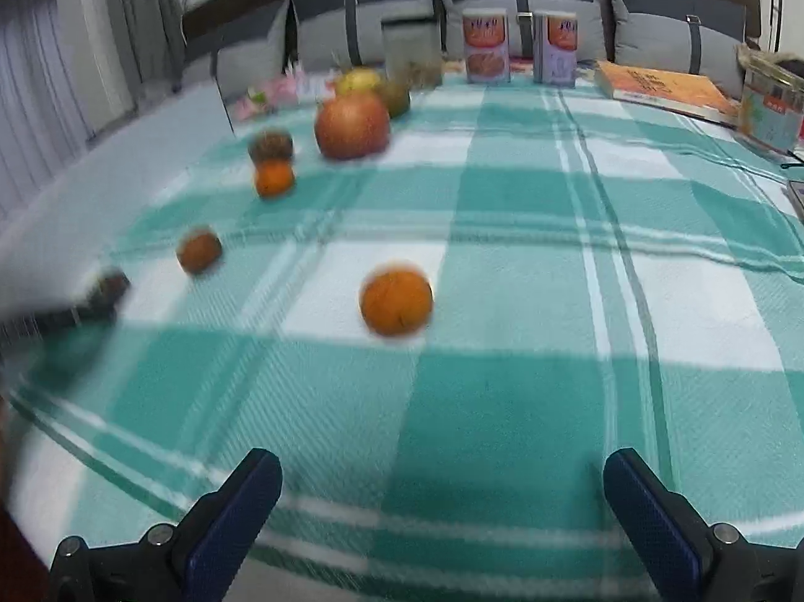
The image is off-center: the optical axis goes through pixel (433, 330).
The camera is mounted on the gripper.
I need the 3D location of the jar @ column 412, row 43 in the camera's coordinate frame (x right, y down, z forward). What is it in centimeters?
(-4.0, -42.0, 41.5)
Estimate where the book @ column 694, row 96 is relative to the camera in 3D, returning x, y, z in centimeters with axes x right, y down, z forward.
(37.1, -35.8, 37.7)
